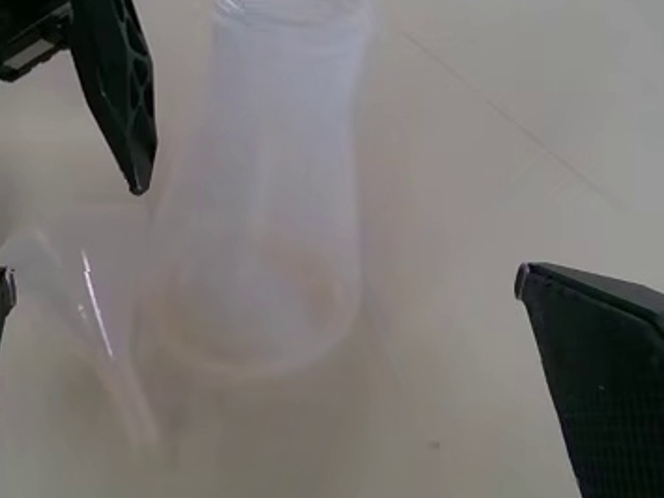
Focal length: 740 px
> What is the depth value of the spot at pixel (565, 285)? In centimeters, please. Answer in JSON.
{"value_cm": 9.5}
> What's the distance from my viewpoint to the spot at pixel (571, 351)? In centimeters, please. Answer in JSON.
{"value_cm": 9.2}
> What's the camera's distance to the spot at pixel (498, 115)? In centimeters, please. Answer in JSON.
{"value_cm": 40.6}
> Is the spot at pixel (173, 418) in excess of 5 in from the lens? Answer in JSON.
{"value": true}
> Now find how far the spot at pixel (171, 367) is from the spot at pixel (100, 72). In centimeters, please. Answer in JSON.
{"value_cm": 10.3}
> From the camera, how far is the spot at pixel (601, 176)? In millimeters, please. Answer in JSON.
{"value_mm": 378}
